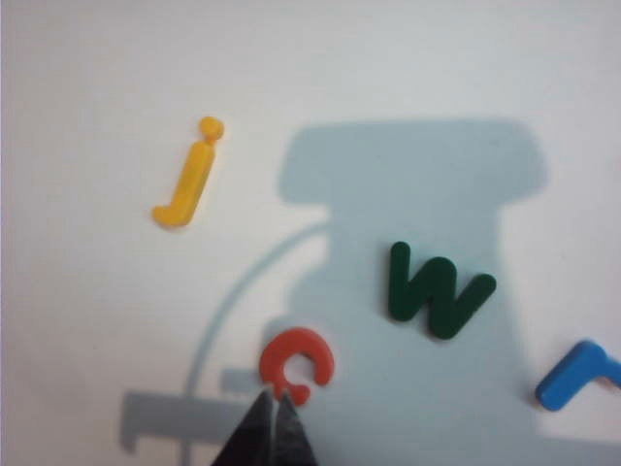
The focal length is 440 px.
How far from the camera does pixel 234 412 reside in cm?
14.9

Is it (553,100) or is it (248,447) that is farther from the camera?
(553,100)

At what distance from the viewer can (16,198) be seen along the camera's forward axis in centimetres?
17.2

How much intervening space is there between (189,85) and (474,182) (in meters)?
0.104

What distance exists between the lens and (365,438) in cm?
14.0

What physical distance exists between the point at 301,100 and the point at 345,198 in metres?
0.037

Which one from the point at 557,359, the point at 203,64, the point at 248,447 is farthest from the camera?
the point at 203,64

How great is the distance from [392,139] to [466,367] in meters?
0.075

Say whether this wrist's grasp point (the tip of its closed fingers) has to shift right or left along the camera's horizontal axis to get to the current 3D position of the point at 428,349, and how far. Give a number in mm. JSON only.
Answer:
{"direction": "right", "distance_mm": 44}

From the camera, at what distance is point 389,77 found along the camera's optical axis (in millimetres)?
145

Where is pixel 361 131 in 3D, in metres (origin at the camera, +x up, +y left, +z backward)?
(0.033, -0.015, -0.145)

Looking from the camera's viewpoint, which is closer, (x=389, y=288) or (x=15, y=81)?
(x=389, y=288)

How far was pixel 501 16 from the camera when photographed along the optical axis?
5.46 inches

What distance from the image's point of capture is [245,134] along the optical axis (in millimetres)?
154

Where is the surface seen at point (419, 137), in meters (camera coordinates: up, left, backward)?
(0.030, -0.033, -0.141)

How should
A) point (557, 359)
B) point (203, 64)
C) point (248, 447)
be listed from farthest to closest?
1. point (203, 64)
2. point (557, 359)
3. point (248, 447)

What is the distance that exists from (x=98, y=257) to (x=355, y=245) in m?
0.095

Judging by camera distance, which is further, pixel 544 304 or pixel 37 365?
pixel 37 365

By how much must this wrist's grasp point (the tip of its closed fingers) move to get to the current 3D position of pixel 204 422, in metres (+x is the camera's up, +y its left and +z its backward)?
(-0.028, 0.029, -0.055)

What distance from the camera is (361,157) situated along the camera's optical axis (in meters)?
0.145

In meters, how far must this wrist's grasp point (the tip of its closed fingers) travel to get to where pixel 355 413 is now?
0.054

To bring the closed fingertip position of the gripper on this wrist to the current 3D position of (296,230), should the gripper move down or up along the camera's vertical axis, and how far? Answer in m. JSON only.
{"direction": "up", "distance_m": 0.038}

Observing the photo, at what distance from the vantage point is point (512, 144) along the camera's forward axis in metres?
0.136

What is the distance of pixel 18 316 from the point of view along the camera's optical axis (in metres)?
0.169

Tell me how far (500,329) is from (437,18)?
0.100 metres

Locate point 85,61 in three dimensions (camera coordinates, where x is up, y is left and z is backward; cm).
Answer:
(6.5, 8.7, -16.8)
